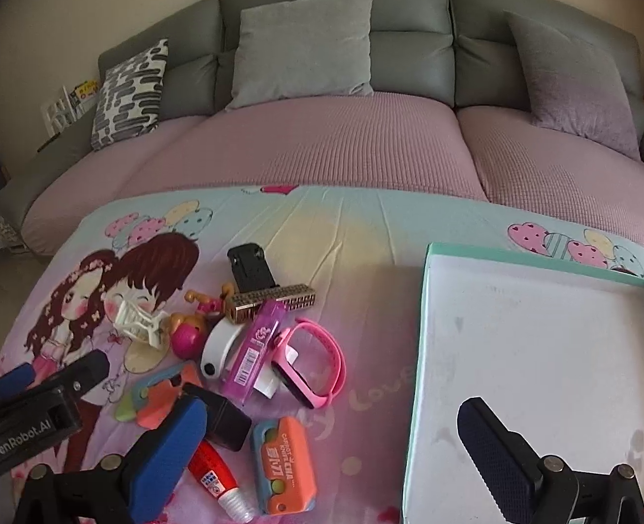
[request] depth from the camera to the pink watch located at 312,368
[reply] It's 22.9 cm away.
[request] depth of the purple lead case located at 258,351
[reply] It's 20.4 cm away.
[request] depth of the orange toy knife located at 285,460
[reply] It's 16.5 cm away.
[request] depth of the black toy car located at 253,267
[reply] It's 27.9 cm away.
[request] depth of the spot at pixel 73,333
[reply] It's 28.6 cm away.
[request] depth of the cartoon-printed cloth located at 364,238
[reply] It's 31.9 cm away.
